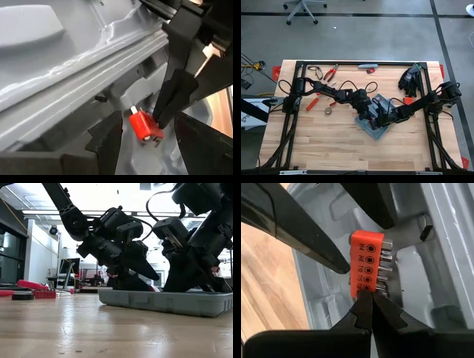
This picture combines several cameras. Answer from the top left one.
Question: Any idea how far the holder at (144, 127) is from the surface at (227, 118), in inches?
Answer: 10.8 inches

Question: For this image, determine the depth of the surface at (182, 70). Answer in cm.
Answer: 11.6 centimetres

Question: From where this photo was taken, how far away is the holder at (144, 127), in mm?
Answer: 126 millimetres

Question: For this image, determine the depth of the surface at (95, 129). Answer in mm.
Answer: 78 millimetres

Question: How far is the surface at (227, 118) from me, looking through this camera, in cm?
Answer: 31.0 centimetres

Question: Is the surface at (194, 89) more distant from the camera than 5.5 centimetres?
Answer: yes

